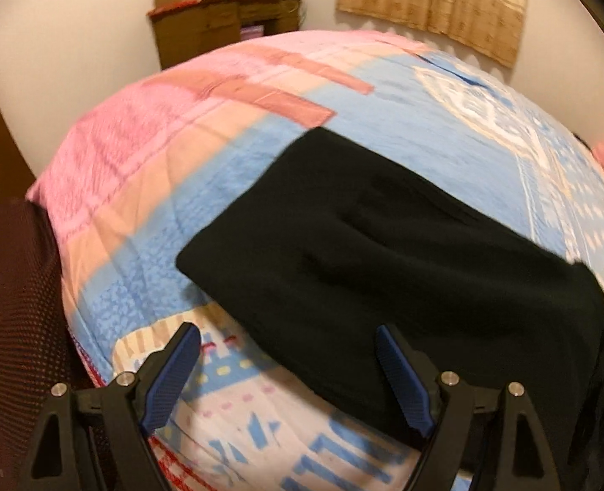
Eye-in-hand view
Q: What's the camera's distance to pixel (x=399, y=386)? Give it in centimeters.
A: 8.1 cm
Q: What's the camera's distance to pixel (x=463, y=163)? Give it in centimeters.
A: 20.5 cm
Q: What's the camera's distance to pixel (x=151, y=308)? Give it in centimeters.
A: 12.8 cm
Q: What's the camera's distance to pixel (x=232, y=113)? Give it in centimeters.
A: 21.0 cm
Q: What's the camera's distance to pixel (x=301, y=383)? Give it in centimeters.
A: 11.5 cm
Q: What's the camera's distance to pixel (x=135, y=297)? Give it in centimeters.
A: 12.9 cm
